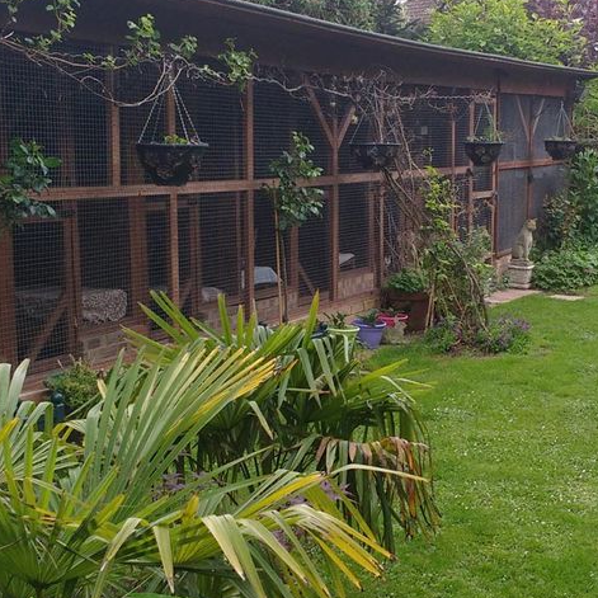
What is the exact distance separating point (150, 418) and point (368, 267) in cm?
757

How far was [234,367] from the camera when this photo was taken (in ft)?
10.5

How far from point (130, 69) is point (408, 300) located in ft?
13.9

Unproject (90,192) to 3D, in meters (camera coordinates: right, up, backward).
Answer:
(-1.44, 0.74, -6.81)

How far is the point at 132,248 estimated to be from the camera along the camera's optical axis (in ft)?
23.9

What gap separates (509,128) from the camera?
43.3 ft

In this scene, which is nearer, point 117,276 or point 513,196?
point 117,276

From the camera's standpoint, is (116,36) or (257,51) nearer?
(116,36)

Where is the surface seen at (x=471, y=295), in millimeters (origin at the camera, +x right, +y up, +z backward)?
(1665, 37, -9263)

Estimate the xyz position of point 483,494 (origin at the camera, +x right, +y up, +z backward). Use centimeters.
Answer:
(104, -111, -541)

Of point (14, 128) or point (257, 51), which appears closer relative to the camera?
point (14, 128)

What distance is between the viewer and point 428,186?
9969 mm

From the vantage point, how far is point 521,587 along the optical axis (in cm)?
433

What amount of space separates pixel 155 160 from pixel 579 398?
368 centimetres

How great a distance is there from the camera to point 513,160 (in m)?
13.3

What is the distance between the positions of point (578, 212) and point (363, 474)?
449 inches

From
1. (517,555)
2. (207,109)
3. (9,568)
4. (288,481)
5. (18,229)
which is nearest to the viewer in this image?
(9,568)

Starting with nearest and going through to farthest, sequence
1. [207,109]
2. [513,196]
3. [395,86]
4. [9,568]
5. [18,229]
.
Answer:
[9,568] → [18,229] → [207,109] → [395,86] → [513,196]

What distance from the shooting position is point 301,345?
3.88 metres

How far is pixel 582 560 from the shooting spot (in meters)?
4.57

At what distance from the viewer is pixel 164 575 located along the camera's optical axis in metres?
2.21

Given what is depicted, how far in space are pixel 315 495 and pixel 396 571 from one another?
2.00m

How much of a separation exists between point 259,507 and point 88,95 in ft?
16.3
